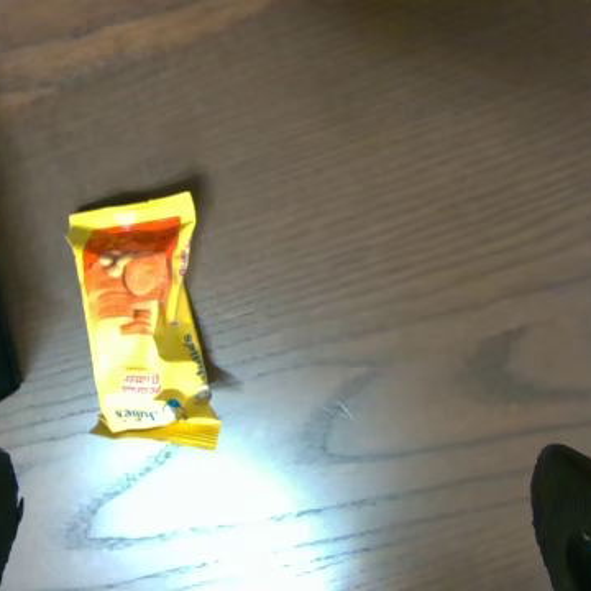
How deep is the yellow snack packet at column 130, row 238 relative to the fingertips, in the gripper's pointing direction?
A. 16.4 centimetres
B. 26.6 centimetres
A
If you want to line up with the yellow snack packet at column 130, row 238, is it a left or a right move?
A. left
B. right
A
